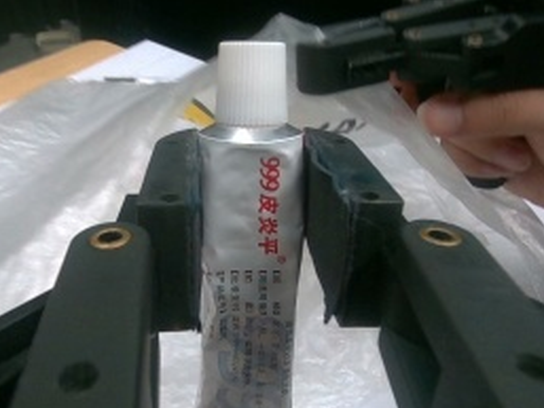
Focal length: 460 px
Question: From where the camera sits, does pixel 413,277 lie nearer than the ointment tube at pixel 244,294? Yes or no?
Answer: yes

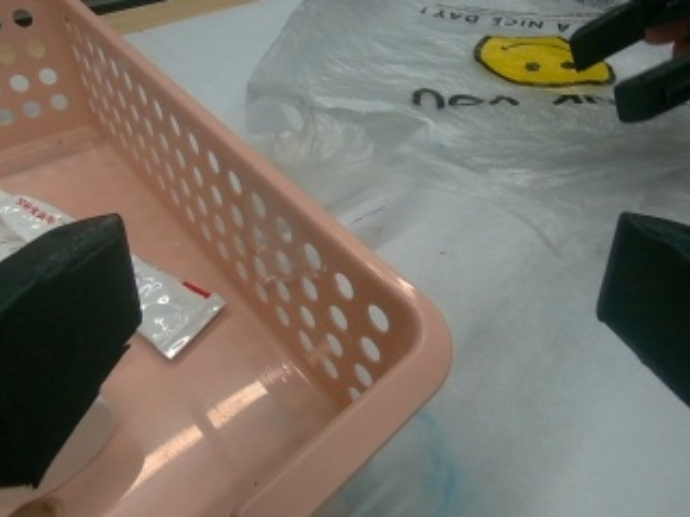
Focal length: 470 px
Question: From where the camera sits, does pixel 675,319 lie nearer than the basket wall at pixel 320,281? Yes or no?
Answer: yes

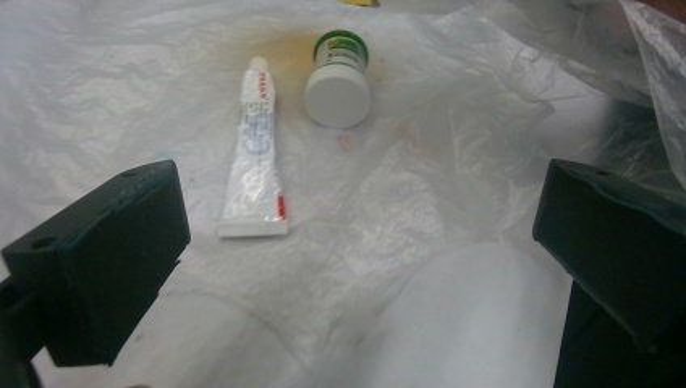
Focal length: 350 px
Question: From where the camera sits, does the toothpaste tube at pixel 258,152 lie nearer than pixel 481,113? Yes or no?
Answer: yes

